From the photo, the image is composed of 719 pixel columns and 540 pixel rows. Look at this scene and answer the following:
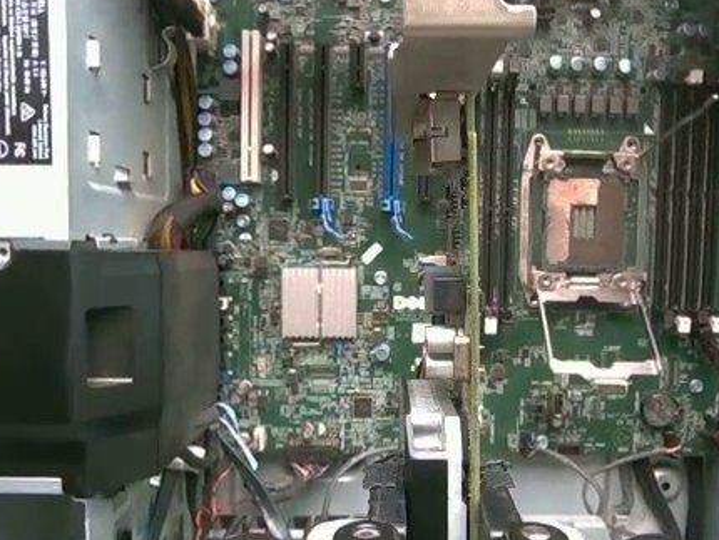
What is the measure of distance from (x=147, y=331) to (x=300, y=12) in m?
0.216

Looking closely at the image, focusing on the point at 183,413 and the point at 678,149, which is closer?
the point at 183,413

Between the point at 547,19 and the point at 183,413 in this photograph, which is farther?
the point at 547,19

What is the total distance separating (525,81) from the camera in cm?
38.7

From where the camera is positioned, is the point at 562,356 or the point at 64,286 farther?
the point at 562,356

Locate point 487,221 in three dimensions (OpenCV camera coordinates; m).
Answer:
(0.076, -0.029, 0.388)

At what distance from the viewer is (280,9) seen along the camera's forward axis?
0.392m

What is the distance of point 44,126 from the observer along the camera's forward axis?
25.3cm

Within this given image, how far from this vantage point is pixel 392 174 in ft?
1.259

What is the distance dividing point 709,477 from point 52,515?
38.7 cm

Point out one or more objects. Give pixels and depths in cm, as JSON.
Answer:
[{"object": "gpu", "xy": [435, 453], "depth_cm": 12.7}]

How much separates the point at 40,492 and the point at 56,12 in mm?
187

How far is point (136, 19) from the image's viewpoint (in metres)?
0.323

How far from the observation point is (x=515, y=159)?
38.8cm

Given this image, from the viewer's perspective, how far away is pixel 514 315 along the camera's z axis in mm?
392

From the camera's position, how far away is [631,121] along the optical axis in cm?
38.5

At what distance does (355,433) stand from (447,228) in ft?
0.447

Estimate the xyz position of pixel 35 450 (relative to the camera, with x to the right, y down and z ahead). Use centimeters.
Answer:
(-12.8, 7.1, 26.4)
